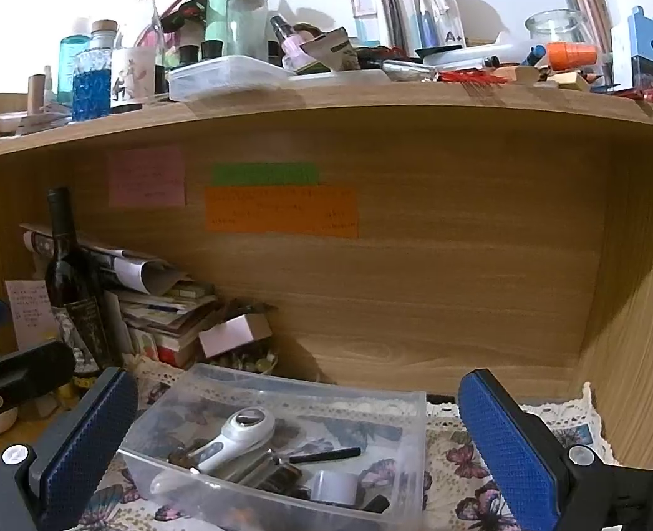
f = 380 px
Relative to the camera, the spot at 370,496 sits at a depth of 12.5 in.
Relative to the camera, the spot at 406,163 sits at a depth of 17.0 in.
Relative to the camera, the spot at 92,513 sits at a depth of 10.2 in.
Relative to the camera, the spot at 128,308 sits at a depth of 16.9 in.
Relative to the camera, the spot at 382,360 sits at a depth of 20.0 in.
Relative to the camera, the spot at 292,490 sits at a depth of 12.7 in.
